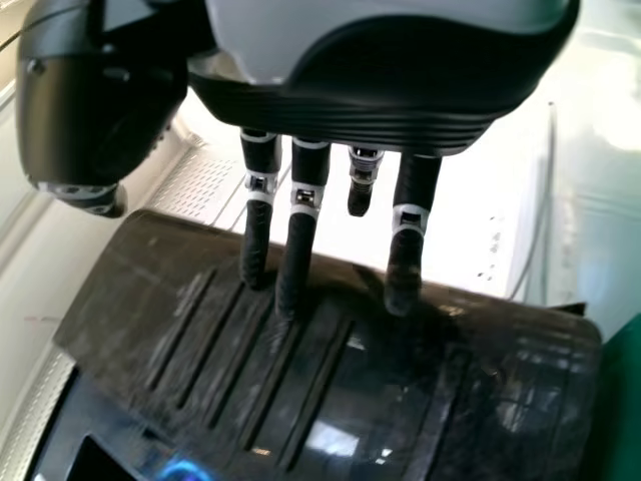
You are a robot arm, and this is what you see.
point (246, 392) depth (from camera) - 13.4 centimetres
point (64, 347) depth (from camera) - 16.2 centimetres
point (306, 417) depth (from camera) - 12.4 centimetres
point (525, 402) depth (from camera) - 11.0 centimetres
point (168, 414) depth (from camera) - 13.4 centimetres
